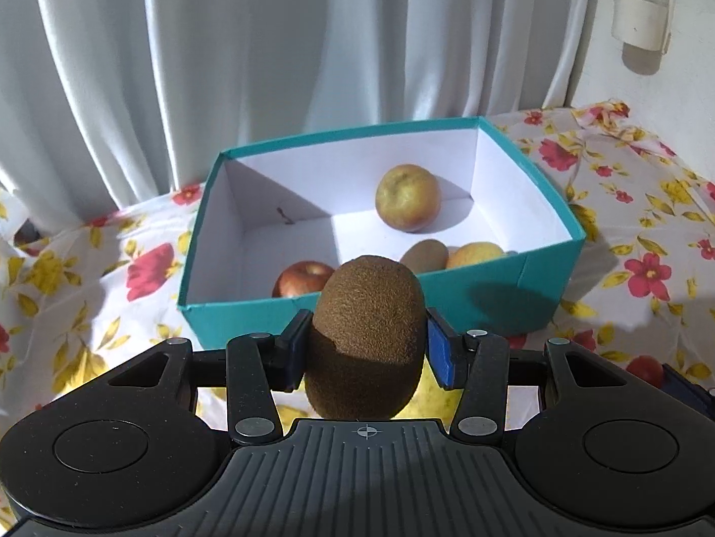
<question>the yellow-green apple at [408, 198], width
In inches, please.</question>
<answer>2.7 in.</answer>
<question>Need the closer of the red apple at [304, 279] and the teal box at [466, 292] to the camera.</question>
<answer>The teal box.</answer>
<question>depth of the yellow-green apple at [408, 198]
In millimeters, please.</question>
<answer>375 mm.</answer>
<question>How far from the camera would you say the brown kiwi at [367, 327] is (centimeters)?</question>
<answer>11.6 cm.</answer>
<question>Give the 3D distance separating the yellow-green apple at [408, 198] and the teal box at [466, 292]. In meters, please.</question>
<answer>0.153 m.</answer>
